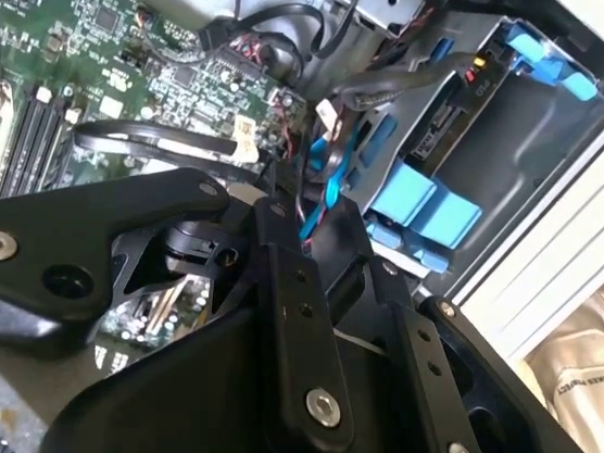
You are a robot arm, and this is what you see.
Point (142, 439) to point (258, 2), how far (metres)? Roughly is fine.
About 0.30 metres.
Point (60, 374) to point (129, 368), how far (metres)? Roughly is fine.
About 0.01 metres.
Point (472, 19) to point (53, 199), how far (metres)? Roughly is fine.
About 0.19 metres.
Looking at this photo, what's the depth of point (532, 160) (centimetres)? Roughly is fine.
About 23 centimetres.
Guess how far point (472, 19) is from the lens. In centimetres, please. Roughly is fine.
About 19 centimetres.
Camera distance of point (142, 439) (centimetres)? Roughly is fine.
About 6 centimetres.
